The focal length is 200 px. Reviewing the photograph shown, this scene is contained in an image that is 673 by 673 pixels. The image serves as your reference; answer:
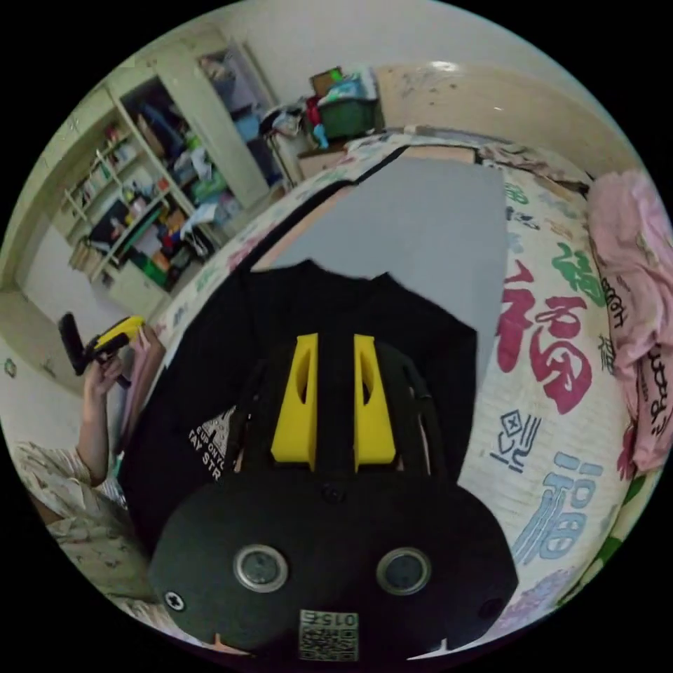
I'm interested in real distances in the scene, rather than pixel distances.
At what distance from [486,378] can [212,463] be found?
370 mm

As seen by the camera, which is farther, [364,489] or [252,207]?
[252,207]

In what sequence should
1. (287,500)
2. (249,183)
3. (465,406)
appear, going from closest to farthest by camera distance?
(287,500), (465,406), (249,183)

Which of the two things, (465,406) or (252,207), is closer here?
(465,406)

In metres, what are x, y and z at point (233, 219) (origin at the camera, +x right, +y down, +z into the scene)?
(-1.201, -1.405, 1.830)

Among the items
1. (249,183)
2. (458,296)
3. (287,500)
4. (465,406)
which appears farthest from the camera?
(249,183)

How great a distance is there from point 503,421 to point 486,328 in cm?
11.1

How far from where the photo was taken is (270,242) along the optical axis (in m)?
0.44

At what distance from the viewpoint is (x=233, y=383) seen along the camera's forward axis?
26.7 cm

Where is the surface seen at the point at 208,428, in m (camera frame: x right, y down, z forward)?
(-0.197, 0.131, 0.247)

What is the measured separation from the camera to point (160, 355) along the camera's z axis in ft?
1.28

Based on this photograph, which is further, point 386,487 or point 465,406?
point 465,406

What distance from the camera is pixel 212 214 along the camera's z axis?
1224mm

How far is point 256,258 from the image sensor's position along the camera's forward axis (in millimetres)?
423

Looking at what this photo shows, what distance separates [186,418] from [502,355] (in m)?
0.48

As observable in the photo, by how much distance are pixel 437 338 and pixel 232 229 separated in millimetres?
2481

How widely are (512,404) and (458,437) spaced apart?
78 mm

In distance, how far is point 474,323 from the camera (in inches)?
8.25

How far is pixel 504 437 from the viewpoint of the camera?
0.484 ft

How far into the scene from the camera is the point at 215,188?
149.4 centimetres

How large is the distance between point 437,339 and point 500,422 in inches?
4.55

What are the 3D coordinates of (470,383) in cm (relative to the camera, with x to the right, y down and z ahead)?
(12.7, 3.9, 16.3)

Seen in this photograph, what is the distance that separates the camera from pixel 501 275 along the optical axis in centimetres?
22.5
